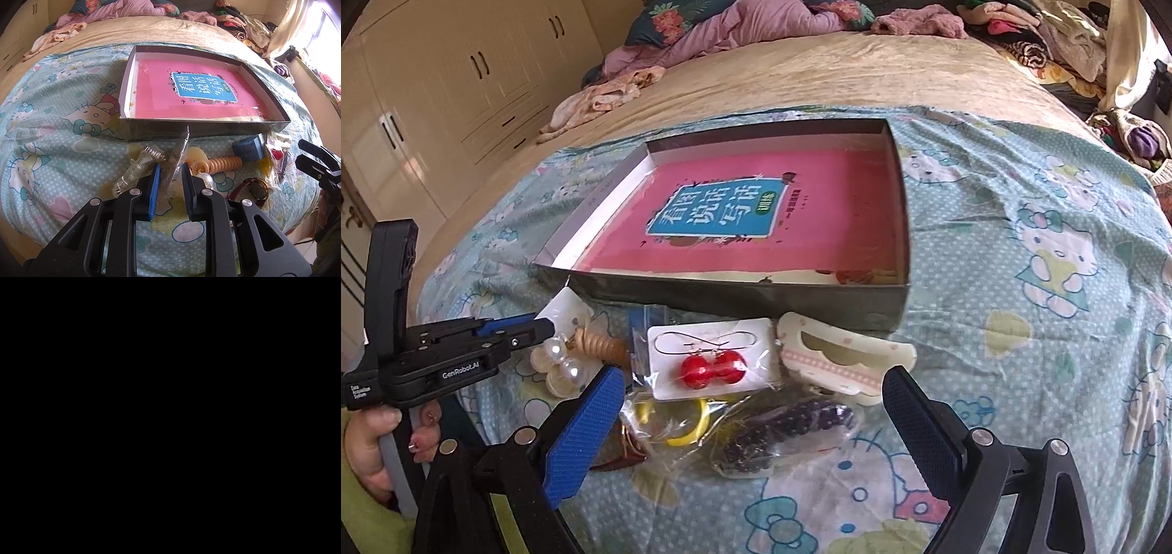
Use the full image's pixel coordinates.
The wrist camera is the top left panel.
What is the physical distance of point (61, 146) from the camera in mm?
116

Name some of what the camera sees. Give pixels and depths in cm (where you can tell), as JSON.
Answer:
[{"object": "crinkled clear bag", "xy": [138, 170]}, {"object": "pink book", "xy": [192, 93], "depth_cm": 21.0}, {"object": "brown-strapped watch", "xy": [256, 189], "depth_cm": 13.2}]

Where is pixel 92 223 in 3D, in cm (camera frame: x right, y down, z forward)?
(-3.8, 4.4, 4.6)

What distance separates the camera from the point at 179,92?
0.681 ft

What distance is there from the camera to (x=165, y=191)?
0.111 metres

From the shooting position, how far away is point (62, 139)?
0.120 metres

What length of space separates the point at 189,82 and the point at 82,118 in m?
0.189

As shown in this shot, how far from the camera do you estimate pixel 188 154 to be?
14.5cm

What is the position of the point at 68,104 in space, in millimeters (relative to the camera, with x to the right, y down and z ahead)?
(-172, -53, 169)

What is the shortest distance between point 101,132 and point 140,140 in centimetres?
5.1

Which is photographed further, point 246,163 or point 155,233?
point 246,163

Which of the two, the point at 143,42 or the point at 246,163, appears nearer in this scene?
the point at 246,163

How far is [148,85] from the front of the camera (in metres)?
0.210

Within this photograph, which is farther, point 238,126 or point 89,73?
point 89,73

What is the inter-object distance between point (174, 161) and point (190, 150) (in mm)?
35

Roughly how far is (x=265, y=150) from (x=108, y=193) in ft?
0.631

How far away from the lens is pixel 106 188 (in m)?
0.118

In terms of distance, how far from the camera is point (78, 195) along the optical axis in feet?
0.346
